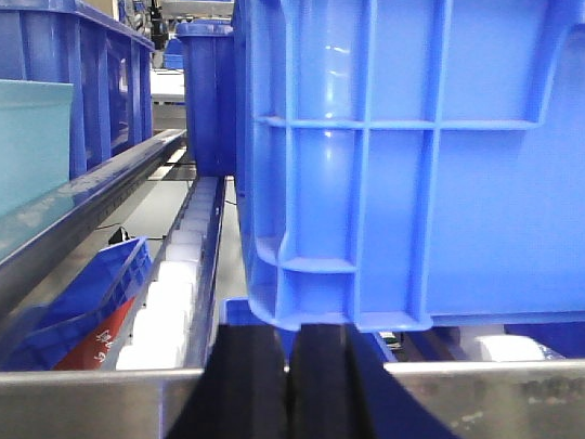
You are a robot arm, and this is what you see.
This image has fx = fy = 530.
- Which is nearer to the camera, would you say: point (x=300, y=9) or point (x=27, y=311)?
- Point (x=300, y=9)
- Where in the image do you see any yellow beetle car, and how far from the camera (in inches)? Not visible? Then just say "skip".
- skip
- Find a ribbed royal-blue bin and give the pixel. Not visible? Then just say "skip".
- (x=436, y=146)
